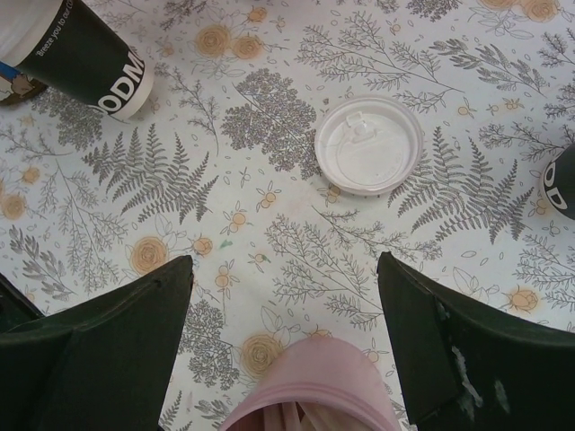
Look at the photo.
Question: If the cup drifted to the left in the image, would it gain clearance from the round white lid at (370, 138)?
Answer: Yes

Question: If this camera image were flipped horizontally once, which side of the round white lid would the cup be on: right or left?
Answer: Right

